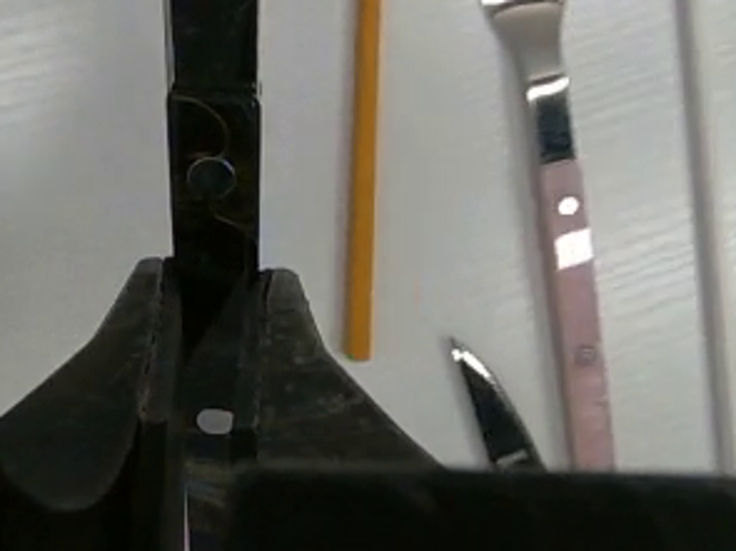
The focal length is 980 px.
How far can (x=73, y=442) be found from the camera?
8.1 centimetres

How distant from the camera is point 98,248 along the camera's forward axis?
261 millimetres

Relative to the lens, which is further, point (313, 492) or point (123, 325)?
point (123, 325)

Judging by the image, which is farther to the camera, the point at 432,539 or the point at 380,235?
the point at 380,235

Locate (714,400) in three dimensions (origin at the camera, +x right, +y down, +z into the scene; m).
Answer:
(0.106, 0.037, 0.320)

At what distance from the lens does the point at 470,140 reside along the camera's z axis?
278 millimetres

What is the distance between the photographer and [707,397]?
0.319 meters

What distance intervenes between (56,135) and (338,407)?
0.605 ft

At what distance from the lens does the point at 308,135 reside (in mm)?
267

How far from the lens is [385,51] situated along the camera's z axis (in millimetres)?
265

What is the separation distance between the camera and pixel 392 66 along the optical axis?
267mm

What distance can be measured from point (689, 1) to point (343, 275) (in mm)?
126

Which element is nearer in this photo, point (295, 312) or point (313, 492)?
point (313, 492)

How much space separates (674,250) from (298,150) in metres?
0.119

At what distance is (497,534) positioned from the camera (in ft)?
0.113

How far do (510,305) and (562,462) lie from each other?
2.11 inches

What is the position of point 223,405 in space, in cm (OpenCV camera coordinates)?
(-1.9, 1.7, 12.9)

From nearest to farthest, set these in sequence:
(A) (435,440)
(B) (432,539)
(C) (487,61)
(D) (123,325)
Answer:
1. (B) (432,539)
2. (D) (123,325)
3. (C) (487,61)
4. (A) (435,440)

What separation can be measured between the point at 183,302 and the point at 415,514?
0.095 meters

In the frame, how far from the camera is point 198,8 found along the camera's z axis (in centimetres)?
11.3

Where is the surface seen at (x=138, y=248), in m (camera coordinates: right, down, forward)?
(-0.063, -0.008, 0.264)

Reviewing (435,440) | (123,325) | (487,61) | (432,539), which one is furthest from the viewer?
(435,440)
